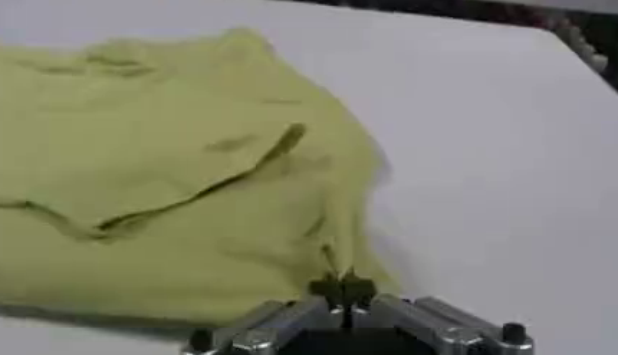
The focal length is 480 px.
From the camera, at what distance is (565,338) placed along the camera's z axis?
244mm

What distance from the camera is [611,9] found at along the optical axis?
1087 mm

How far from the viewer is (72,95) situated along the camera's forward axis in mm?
396

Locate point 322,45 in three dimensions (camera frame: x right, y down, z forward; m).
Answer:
(0.016, -0.147, 0.534)

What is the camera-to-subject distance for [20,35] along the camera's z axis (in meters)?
0.483

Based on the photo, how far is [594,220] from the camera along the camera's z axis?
0.326m

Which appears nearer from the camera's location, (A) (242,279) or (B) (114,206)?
(A) (242,279)

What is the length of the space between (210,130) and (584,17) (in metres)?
1.304

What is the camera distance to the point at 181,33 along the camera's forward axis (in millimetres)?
521

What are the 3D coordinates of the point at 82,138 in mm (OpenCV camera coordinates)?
(-162, -28, 348)

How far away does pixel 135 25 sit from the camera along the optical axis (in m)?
0.532

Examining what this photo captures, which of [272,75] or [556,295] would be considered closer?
[556,295]

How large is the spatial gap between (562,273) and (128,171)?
0.282 m

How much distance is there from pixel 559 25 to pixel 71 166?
1347 mm

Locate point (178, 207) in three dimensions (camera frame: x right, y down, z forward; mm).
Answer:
(-79, 18, 293)

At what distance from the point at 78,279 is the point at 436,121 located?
12.10 inches

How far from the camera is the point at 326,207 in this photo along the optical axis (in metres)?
0.300

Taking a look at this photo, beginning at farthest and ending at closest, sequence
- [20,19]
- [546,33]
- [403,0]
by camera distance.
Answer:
1. [403,0]
2. [546,33]
3. [20,19]

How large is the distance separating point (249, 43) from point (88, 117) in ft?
0.560

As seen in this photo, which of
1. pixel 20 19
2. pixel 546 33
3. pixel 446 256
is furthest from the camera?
pixel 546 33

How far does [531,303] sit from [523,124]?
0.720ft

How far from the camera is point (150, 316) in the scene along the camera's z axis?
0.232 m

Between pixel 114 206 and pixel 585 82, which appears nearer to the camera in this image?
pixel 114 206
